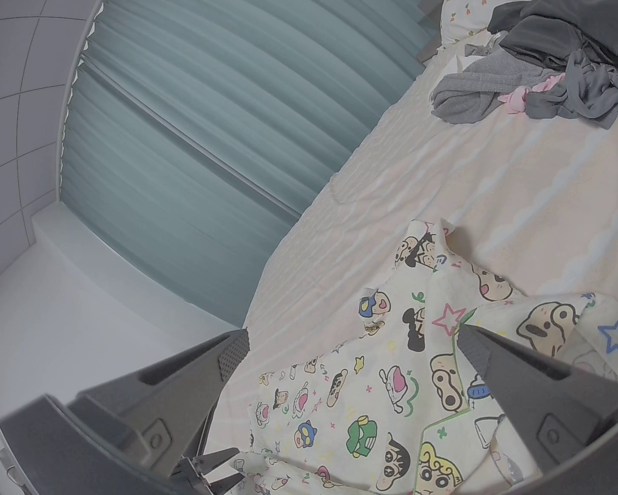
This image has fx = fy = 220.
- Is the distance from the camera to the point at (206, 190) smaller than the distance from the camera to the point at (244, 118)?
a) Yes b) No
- b
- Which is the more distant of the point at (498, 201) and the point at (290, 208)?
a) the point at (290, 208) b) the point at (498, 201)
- a
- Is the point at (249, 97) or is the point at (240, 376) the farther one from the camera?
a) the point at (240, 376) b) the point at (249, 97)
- b
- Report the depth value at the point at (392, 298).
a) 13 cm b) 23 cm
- b
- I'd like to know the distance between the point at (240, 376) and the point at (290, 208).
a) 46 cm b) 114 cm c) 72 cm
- b
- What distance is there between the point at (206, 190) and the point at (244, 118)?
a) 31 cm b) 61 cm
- b
